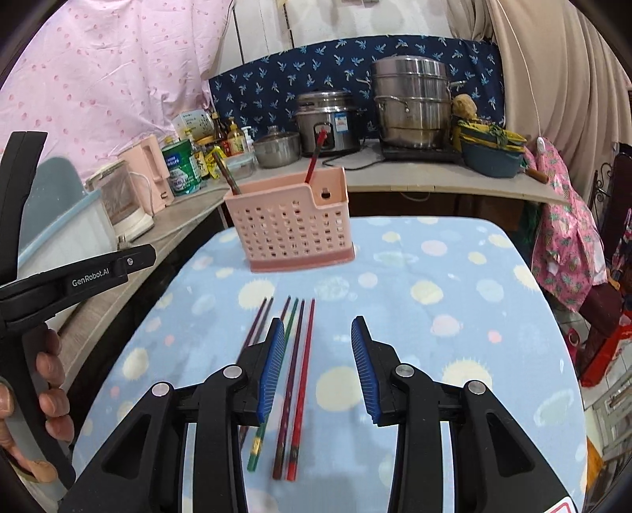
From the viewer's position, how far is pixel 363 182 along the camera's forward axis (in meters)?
0.60

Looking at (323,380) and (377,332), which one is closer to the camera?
(323,380)

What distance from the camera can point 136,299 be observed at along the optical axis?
22.01 inches

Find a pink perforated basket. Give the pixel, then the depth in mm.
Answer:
(292, 233), 372 mm

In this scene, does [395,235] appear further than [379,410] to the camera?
Yes

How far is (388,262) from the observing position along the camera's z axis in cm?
38.5

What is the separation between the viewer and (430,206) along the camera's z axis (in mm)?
674

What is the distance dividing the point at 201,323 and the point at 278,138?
0.71m

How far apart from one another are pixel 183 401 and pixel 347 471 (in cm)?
18.6

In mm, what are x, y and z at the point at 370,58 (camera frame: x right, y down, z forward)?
(229, -898, 761)

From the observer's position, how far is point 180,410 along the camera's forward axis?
0.06 metres

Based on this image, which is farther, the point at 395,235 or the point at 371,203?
the point at 371,203

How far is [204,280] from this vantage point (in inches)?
16.92

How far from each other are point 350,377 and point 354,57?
3.802ft

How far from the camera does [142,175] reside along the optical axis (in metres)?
0.50

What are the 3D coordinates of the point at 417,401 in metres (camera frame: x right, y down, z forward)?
(0.030, 0.041, 0.061)

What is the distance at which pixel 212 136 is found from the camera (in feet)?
3.23

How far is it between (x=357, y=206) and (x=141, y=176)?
0.66 meters
